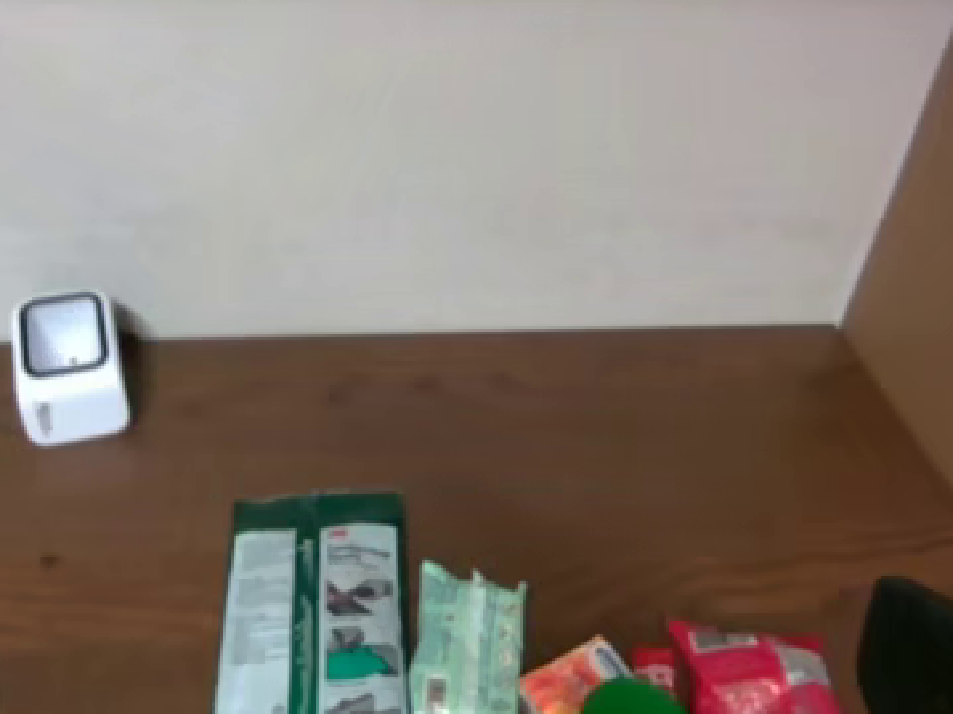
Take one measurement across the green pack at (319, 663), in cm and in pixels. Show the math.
Real size: about 13.1 cm
Endpoints: (219, 663), (404, 663)
Size in the image = 404 - 219 = 185 px
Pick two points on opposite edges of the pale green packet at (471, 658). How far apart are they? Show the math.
Real size: about 7.6 cm
Endpoints: (415, 658), (521, 658)
Size in the image = 521 - 415 = 106 px
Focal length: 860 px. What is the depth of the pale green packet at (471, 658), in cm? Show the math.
Distance = focal length * real size / size in the image = 860 * 7.6 / 106 = 61.7 cm
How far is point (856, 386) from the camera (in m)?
0.869
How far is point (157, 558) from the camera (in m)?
0.682
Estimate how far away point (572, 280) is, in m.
0.874
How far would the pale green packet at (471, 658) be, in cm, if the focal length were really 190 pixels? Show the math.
Distance = focal length * real size / size in the image = 190 * 7.6 / 106 = 13.6 cm
